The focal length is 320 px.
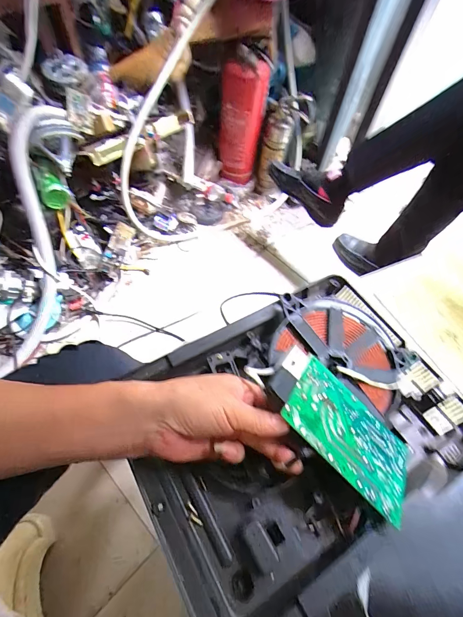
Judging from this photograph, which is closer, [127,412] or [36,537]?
[127,412]

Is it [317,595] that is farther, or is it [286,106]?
[286,106]

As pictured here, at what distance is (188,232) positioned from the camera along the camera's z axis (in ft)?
3.819

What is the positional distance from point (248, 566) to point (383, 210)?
4.751ft

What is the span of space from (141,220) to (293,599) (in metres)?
1.057

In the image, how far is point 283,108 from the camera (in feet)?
3.469

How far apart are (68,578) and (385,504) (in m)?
0.703

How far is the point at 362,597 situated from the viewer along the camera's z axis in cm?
27.3

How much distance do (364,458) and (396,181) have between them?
1.327m

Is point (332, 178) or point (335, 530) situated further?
point (332, 178)

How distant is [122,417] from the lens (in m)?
0.274

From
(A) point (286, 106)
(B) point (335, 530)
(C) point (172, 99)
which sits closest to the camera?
(B) point (335, 530)

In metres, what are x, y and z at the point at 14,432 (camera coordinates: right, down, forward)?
(-0.184, 0.105, 0.269)

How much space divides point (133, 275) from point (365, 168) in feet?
2.479

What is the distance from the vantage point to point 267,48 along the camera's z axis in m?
0.989

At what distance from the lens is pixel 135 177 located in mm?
1056

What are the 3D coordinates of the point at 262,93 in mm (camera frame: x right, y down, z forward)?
(101, -692, 1021)

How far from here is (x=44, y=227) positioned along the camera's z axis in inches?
36.05

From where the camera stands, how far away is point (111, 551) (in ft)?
2.223

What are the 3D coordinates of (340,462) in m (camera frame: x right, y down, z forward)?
(0.100, 0.141, 0.292)

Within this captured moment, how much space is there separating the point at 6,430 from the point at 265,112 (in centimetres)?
119.6

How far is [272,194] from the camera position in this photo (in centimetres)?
128.3

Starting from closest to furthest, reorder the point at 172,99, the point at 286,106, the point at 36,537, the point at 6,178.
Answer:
the point at 36,537 < the point at 6,178 < the point at 286,106 < the point at 172,99
